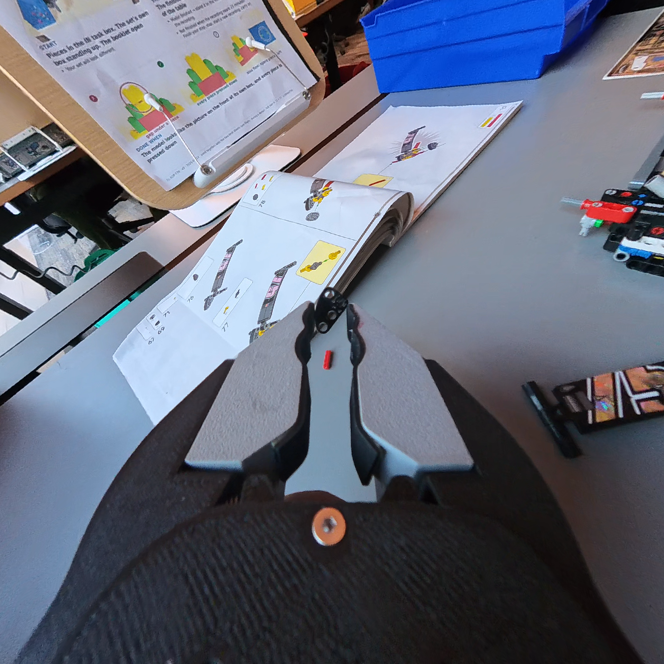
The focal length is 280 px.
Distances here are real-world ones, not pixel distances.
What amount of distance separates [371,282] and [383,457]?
0.648 feet

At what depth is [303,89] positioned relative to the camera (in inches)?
15.56

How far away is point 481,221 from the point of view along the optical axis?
0.826ft

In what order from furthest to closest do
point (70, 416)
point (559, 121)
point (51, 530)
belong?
point (559, 121)
point (70, 416)
point (51, 530)

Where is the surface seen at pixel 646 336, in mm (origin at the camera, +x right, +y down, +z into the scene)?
(179, 3, 159)

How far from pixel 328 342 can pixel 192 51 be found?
0.39 m

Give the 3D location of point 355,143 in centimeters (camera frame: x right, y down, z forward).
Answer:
(3.5, -28.2, 41.7)

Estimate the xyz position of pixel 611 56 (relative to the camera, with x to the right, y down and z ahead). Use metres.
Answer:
(0.346, -0.341, 0.345)

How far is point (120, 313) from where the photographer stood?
349 millimetres

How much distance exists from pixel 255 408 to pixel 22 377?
1.424 feet

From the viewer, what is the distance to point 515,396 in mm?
162

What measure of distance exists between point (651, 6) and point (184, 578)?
0.80m

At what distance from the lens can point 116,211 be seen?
2.66m

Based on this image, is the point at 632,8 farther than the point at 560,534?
Yes

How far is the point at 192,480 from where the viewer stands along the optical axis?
6.0 cm

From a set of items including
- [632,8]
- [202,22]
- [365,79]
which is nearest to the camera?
[202,22]

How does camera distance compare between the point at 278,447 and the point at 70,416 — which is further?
the point at 70,416

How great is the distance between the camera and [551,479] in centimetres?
13.6

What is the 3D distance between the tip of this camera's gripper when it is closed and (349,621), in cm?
12.6

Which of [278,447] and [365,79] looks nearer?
[278,447]

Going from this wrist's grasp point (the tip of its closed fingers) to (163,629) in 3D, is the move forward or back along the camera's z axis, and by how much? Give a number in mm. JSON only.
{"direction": "back", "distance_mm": 113}

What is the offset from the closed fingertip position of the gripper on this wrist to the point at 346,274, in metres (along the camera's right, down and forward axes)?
(0.012, -0.033, 0.079)

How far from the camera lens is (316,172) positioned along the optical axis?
40.9 cm

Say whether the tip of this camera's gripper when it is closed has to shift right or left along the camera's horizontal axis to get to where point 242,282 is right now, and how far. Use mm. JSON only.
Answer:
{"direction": "left", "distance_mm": 89}

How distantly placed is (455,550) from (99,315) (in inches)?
17.86

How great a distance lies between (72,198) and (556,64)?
5.515 feet

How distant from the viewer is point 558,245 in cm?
21.2
